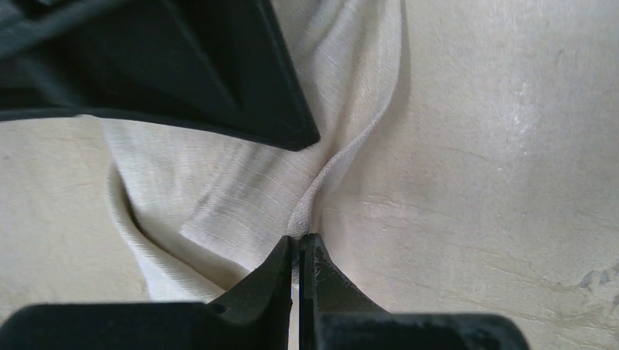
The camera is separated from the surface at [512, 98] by 5.6 inches.
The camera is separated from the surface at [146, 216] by 7.2 inches.
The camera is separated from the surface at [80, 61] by 3.8 inches.
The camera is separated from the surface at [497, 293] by 6.9 inches.
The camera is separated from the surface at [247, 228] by 6.9 inches.
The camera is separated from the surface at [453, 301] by 7.1 inches.
